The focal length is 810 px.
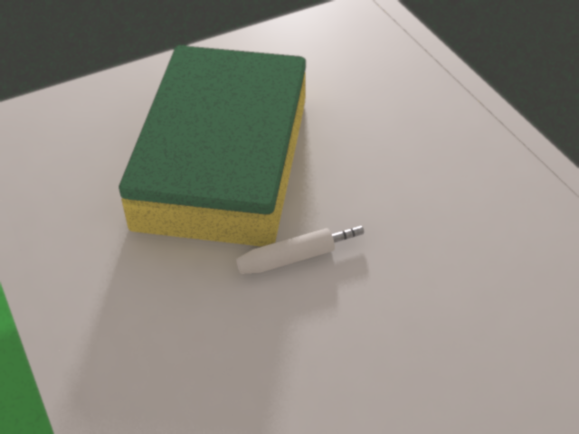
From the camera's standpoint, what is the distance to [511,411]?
269 millimetres

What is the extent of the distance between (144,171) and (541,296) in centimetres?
15.7

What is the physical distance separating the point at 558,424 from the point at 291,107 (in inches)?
6.24

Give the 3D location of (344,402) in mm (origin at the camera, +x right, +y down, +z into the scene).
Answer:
(18, 62, 272)

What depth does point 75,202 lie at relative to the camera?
1.094ft

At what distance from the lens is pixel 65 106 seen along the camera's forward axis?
1.227 feet

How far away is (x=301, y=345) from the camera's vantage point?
287 millimetres

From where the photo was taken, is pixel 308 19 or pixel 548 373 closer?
pixel 548 373

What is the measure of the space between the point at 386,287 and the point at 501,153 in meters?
0.09

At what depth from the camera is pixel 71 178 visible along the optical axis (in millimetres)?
343

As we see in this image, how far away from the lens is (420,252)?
0.32m

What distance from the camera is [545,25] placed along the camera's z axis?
2.64 m

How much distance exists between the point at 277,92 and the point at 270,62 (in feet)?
0.07

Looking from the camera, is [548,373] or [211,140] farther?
[211,140]

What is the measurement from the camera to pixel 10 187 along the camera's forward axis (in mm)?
339

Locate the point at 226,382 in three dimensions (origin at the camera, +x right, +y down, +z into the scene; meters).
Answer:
(-0.022, 0.057, 0.277)

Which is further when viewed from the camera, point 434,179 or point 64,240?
point 434,179
